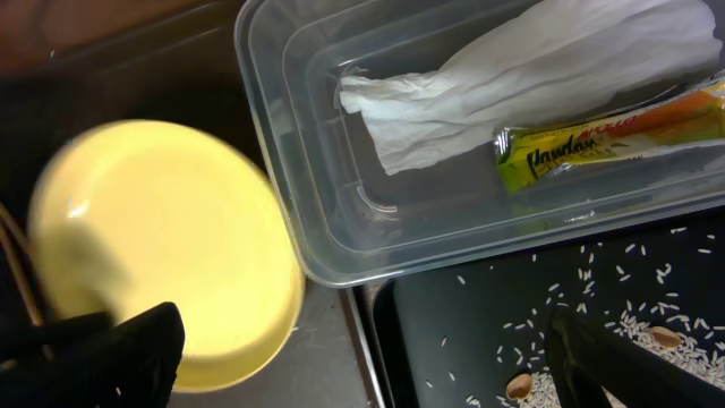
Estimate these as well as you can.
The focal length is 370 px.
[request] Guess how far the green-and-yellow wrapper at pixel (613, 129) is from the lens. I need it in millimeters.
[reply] 207 millimeters
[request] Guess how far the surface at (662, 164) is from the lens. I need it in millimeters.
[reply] 217 millimeters
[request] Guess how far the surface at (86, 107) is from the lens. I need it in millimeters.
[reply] 288 millimeters
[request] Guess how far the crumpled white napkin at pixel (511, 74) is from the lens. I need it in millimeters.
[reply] 216 millimeters
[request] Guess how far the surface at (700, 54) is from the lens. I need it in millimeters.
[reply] 201 millimeters
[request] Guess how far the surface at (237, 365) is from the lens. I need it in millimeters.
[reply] 281 millimeters
